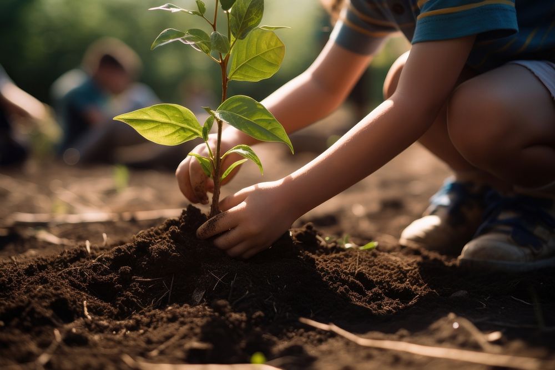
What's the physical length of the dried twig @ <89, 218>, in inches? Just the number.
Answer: 10.0
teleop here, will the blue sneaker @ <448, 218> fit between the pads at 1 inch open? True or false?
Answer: False
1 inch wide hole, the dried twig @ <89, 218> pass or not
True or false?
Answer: True
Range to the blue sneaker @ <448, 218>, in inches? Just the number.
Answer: 37.9
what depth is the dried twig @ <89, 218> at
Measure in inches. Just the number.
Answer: 43.5
